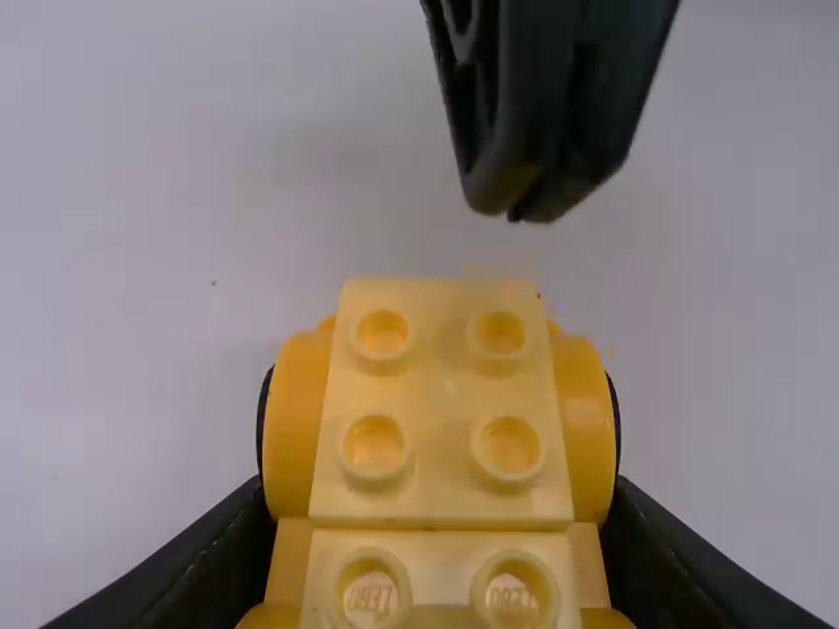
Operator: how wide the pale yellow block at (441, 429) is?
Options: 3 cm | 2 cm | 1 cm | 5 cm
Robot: 3 cm
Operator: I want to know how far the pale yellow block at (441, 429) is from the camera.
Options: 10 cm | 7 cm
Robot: 7 cm
